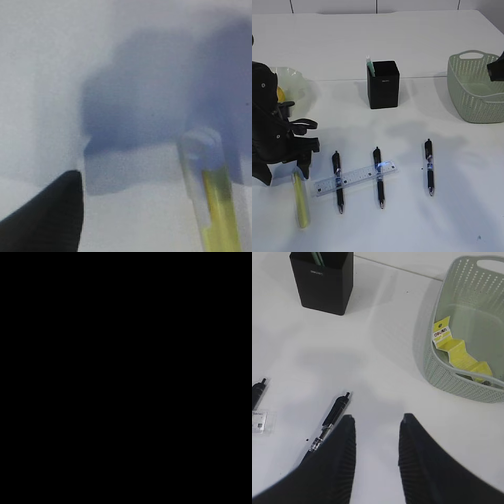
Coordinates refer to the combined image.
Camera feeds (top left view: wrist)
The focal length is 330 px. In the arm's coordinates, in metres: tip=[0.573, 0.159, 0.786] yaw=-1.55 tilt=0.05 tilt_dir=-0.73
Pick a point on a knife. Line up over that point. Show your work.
Knife: at (218, 220)
Going straight down, the gripper lands at: (174, 179)
Gap right in the image: about 0.017 m
Gap up in the image: about -0.011 m
Image right, in the arm's axes = (cos(yaw), sin(yaw)) = (cos(-1.55), sin(-1.55)) = (0.021, -1.000)
Image up, in the arm's axes = (-sin(yaw), cos(yaw)) = (1.000, 0.021)
Move = gap right * image right + gap up * image up = 0.017 * (0.021, -1.000) + (-0.011) * (1.000, 0.021) = (-0.011, -0.017) m
Goal = tip + move = (0.573, 0.159) + (-0.011, -0.017) = (0.562, 0.142) m
Distance to move = sqrt((-0.011)^2 + (-0.017)^2) = 0.02025 m
Lined up before the move (within 0.02 m)? 0.02025 >= 0.02, so no
